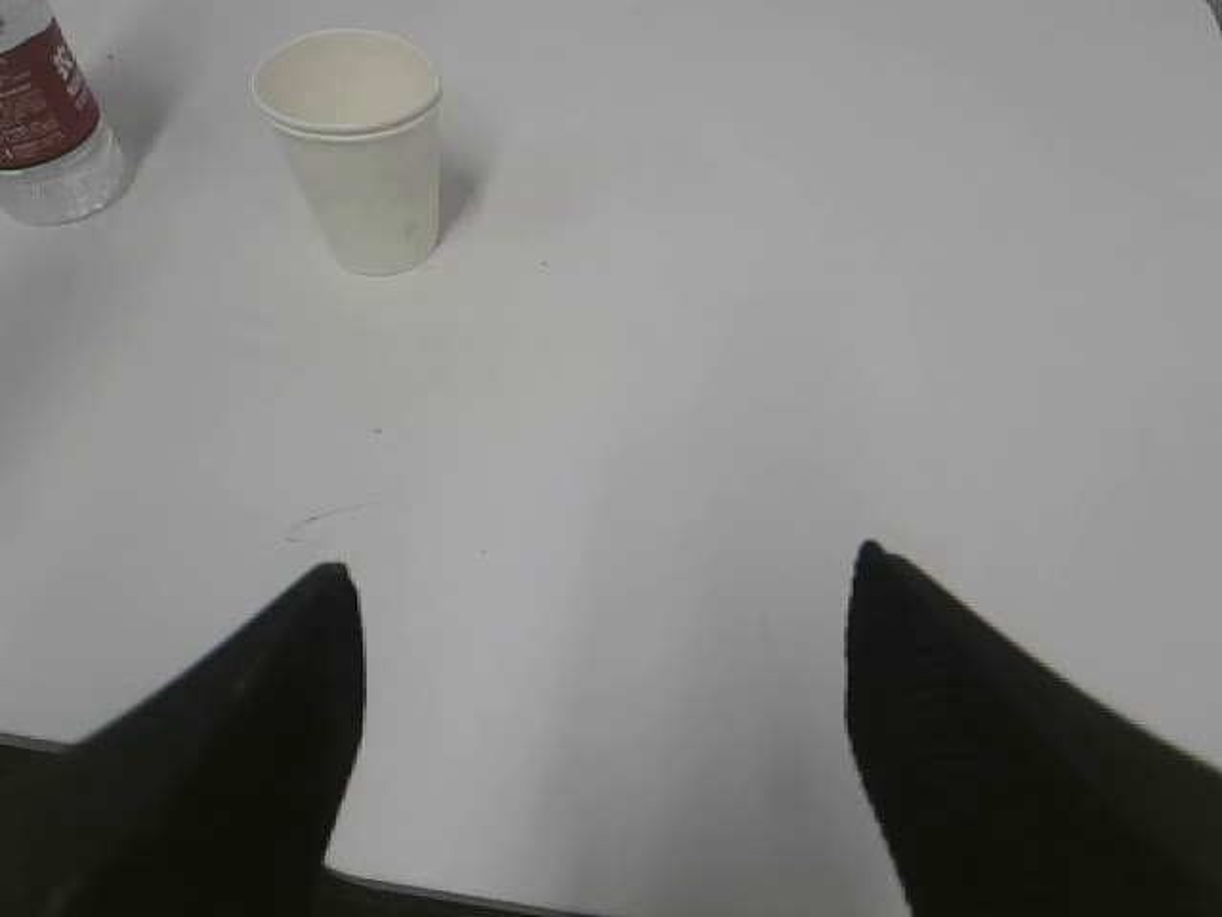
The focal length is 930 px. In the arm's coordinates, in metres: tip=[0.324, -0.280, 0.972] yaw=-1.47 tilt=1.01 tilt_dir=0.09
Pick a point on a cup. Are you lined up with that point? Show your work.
Cup: pixel (361, 155)
Where the gripper would land if it went straight down: (581, 872)
Gap right in the picture ≈ -0.089 m
Gap up in the picture ≈ 0.252 m
Picture right, in the arm's axes = (cos(yaw), sin(yaw)) = (cos(-1.47), sin(-1.47)) = (0.101, -0.995)
Picture up, in the arm's axes = (-sin(yaw), cos(yaw)) = (0.995, 0.101)
Move = gap right × picture right + gap up × picture up = -0.089 × (0.101, -0.995) + 0.252 × (0.995, 0.101) = (0.242, 0.114) m
Goal = tip + move = (0.324, -0.280) + (0.242, 0.114) = (0.566, -0.166) m
Length of the move = √(0.242² + 0.114²) = 0.268 m
Lined up (within 0.02 m)? 0.268 ≥ 0.02, so no
